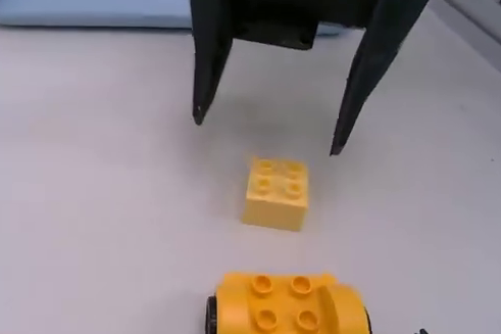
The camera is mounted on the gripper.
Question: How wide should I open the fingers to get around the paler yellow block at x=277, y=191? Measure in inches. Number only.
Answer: 1.3

